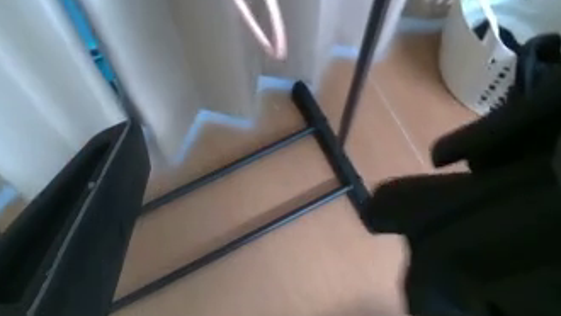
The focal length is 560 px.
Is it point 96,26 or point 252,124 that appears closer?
point 96,26

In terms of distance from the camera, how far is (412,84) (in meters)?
1.385

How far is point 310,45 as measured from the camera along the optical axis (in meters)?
1.172

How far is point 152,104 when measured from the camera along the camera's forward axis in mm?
1058

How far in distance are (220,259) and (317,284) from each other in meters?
0.218

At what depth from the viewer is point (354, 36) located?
52.49 inches

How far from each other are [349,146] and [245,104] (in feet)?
0.882

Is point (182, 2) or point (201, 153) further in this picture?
point (201, 153)

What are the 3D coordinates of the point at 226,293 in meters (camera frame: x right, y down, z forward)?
(-0.112, 0.289, 1.203)

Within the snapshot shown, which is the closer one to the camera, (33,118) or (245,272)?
(33,118)

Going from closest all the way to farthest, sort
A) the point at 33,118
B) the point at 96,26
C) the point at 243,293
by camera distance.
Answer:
the point at 96,26 → the point at 33,118 → the point at 243,293

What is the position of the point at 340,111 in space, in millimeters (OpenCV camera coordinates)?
(150, -115, 1360)

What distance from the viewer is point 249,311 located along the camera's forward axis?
3.897 feet

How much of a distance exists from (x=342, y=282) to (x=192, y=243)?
1.113 ft

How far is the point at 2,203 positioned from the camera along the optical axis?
124.7cm

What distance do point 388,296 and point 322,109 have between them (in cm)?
47.1

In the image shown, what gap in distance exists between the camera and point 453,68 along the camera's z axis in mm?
1279

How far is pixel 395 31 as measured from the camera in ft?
4.726

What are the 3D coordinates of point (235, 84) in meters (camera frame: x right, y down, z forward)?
(-0.090, -0.152, 1.154)

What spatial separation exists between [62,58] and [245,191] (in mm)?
547

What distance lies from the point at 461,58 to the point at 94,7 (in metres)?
0.791

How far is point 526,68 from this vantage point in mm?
1014

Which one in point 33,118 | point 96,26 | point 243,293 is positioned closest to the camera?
point 96,26
